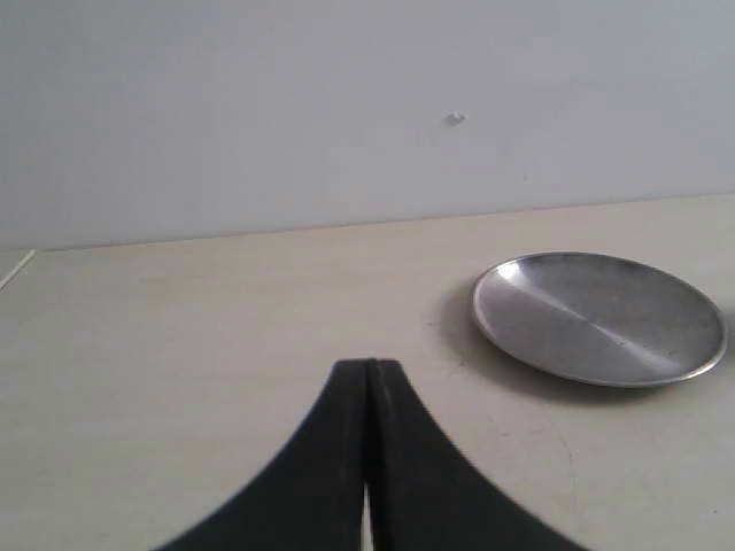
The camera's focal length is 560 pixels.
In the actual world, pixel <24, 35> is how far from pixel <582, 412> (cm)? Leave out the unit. 62.8
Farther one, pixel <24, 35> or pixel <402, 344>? pixel <24, 35>
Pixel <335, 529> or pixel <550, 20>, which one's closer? pixel <335, 529>
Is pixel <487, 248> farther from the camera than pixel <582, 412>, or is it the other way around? pixel <487, 248>
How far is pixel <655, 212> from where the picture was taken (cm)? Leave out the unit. 68.8
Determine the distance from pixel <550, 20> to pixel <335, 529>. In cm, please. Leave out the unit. 65.6
